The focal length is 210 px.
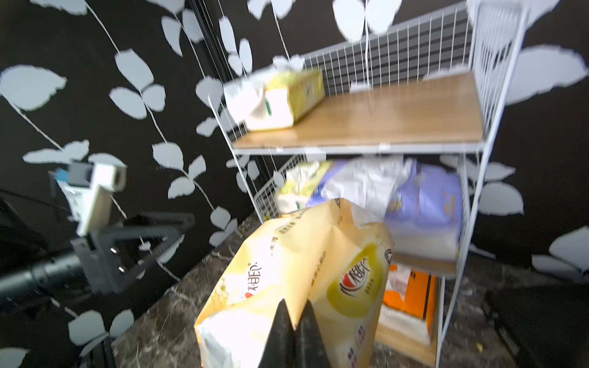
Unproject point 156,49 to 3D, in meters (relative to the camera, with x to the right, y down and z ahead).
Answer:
(-0.397, -0.384, 0.605)

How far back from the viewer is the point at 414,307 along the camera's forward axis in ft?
1.205

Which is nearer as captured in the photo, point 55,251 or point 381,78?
point 55,251

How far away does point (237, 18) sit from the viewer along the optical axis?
60.3 cm

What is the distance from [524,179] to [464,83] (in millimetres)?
289

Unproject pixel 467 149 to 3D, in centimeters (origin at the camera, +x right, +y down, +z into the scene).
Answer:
(13.6, -2.9, 15.9)

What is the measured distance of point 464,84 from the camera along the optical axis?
240 mm

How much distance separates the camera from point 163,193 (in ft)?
2.225

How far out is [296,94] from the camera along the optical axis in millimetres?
287

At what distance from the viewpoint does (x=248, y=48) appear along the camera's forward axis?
637 mm

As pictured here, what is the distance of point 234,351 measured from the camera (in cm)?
9.5

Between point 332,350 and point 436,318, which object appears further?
point 436,318

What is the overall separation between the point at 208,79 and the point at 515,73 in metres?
0.780

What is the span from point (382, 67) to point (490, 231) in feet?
1.393

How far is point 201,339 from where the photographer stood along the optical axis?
0.363 ft

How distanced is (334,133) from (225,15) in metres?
0.632

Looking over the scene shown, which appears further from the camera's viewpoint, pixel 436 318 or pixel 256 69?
pixel 256 69
